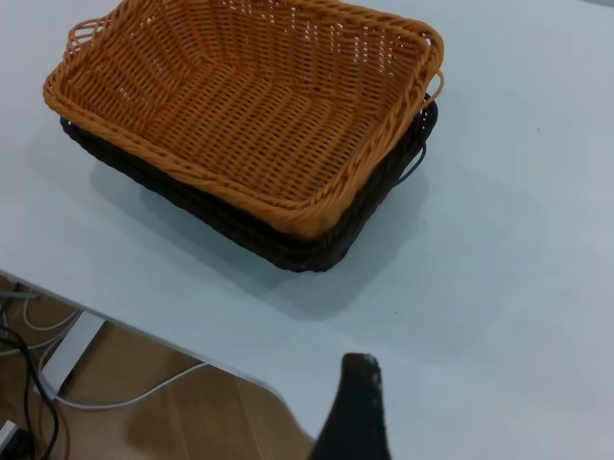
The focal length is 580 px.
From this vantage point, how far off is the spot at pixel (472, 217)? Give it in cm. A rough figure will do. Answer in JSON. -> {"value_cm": 54}
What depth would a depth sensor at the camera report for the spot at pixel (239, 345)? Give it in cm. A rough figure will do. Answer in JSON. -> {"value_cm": 49}
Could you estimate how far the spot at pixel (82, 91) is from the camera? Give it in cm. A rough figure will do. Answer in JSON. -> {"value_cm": 52}
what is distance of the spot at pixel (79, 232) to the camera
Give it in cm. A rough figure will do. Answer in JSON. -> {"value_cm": 56}
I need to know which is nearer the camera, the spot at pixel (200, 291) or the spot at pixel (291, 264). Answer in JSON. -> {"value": "spot at pixel (291, 264)"}
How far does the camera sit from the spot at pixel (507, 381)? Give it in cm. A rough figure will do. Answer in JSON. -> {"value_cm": 46}
